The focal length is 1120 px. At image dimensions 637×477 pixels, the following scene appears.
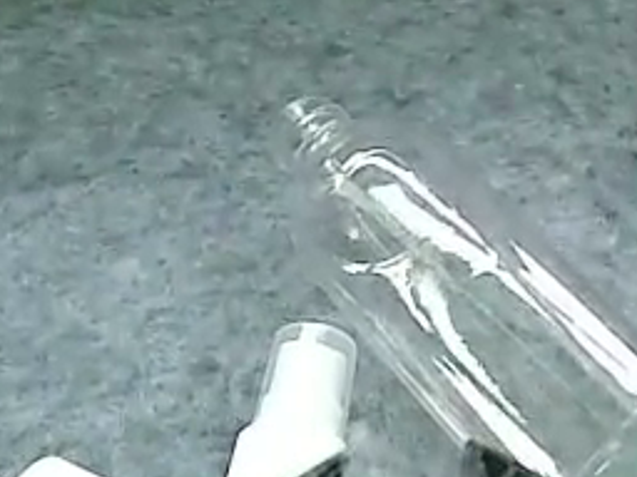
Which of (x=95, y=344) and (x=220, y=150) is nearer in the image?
(x=95, y=344)

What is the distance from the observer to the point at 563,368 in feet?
0.778

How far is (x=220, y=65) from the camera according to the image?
12.28 inches

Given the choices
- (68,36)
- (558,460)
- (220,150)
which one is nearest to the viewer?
(558,460)

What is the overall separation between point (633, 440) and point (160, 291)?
0.357 ft

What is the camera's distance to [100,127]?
291mm

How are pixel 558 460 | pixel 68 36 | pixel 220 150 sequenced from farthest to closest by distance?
pixel 68 36 → pixel 220 150 → pixel 558 460

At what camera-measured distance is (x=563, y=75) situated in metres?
0.320

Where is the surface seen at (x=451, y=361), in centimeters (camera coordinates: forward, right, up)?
(24.4, 2.9, -2.7)

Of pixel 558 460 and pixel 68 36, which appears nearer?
pixel 558 460

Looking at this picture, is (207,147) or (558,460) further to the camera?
(207,147)

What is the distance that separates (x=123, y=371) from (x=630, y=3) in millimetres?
202

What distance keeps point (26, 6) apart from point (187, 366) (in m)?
0.133

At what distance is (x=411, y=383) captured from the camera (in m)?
0.240

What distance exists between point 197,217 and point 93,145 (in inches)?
1.39

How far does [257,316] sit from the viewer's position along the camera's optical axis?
0.823ft

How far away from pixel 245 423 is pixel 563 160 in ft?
0.387

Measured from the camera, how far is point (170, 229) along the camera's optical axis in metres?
0.268

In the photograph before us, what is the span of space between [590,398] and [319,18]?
0.149 m

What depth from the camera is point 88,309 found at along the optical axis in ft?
0.821

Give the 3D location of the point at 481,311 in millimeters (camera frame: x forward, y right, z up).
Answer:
(247, 36, -16)

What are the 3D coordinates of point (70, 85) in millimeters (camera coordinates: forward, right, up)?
(302, -63, 39)

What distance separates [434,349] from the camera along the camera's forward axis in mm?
246
